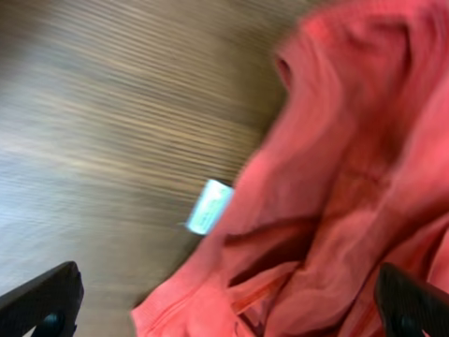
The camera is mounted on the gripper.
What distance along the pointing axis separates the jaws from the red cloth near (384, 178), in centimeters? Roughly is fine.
8 cm or so.

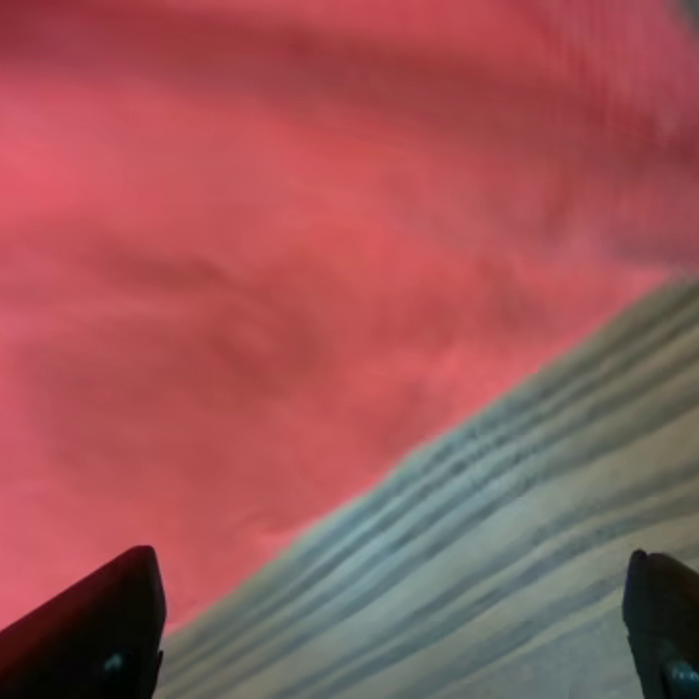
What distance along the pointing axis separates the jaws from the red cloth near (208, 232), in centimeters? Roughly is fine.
5 cm or so.

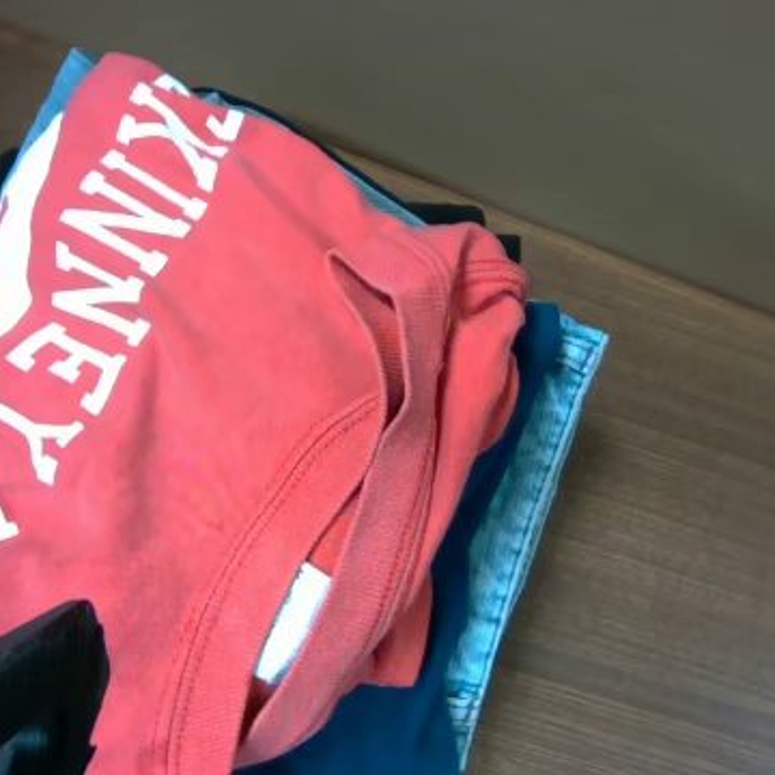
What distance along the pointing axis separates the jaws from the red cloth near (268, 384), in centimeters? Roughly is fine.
12 cm or so.

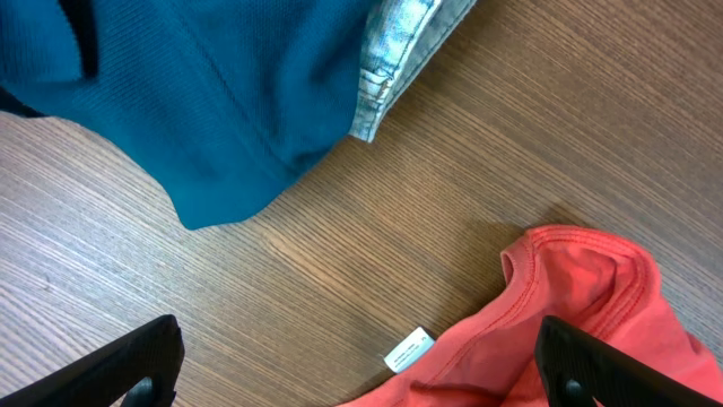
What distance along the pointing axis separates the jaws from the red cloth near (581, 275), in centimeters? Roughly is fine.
11 cm or so.

